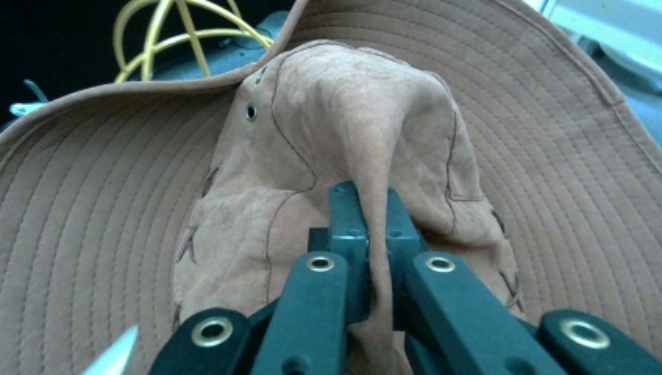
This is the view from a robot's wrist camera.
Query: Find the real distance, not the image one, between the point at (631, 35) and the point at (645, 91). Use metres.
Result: 0.55 m
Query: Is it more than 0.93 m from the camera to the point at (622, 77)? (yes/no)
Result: yes
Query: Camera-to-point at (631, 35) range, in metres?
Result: 1.10 m
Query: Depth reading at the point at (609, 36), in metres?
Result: 1.14 m
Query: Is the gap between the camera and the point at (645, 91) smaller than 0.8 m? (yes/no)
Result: no
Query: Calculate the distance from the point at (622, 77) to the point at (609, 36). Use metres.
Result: 0.52 m
